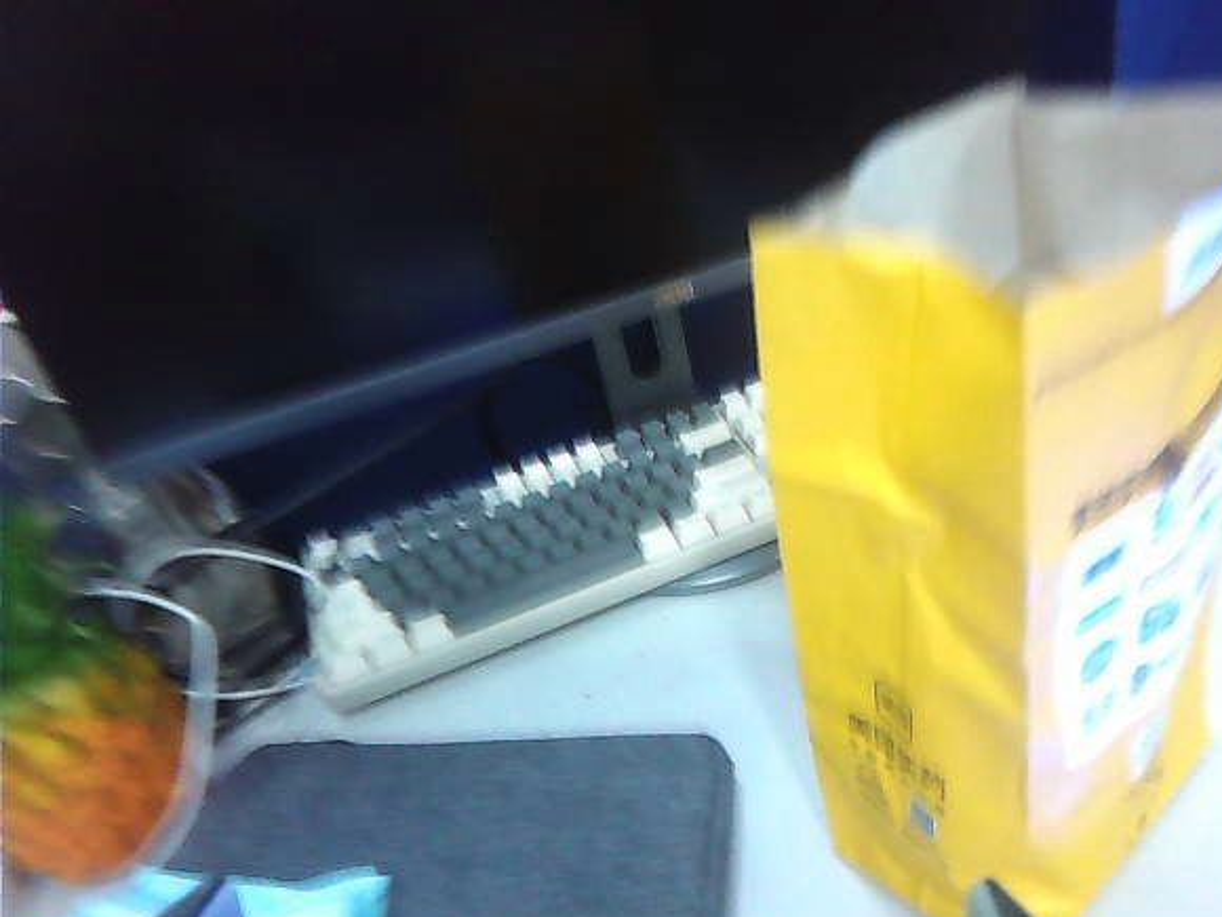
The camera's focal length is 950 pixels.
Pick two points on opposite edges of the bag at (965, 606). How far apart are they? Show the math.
Physical size ≈ 30.6 cm
Endpoints: (926, 912), (1033, 92)
Size in the image = √((1033 − 926)² + (912 − 92)²) = 827 px
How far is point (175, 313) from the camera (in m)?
0.458
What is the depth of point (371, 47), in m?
0.439
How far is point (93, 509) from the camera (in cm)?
51.7
